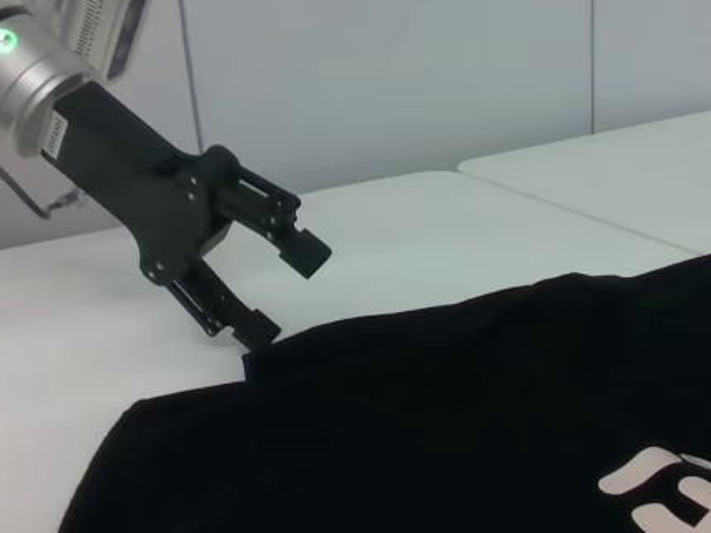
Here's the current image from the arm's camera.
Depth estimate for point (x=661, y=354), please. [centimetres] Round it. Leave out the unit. 48
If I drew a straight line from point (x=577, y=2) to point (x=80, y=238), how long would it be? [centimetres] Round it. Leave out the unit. 50
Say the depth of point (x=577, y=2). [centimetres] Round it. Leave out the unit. 93
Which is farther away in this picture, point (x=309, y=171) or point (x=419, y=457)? point (x=309, y=171)
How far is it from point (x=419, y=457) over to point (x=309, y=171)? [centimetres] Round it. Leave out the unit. 49
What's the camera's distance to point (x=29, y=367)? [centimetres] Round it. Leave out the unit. 54
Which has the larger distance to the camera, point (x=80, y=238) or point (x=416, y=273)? point (x=80, y=238)
